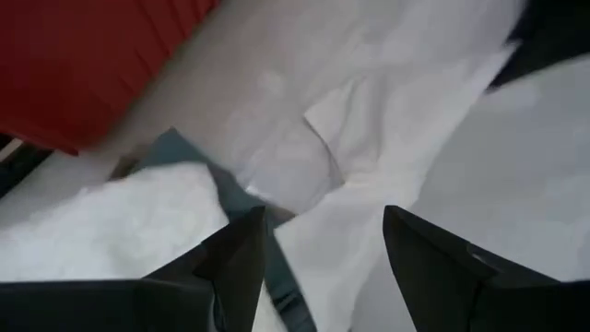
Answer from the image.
Question: please estimate depth for the spot at pixel (139, 234)
A) 11.2 centimeters B) 24.2 centimeters
Answer: B)

Question: Let me check the distance from the spot at pixel (363, 254) to the spot at pixel (119, 189).
A) 48.3 centimeters B) 26.3 centimeters
Answer: B)

Question: depth from camera for the spot at pixel (410, 100)
A) 41.1 centimeters B) 21.9 centimeters
Answer: A)

Question: Looking at this photo, what's the depth of the spot at pixel (119, 189)?
A) 12.2 centimeters B) 24.9 centimeters
Answer: B)

Question: The spot at pixel (363, 254) — depth?
A) 81.2 centimeters B) 23.0 centimeters C) 35.0 centimeters D) 53.3 centimeters
Answer: C)

Question: What's the depth to the spot at pixel (91, 218)?
A) 12.7 centimeters B) 6.7 centimeters C) 24.0 centimeters
Answer: C)

Question: camera to the spot at pixel (369, 316) distance pls
A) 33.2 centimeters B) 61.7 centimeters C) 114.6 centimeters D) 213.2 centimeters
Answer: A)

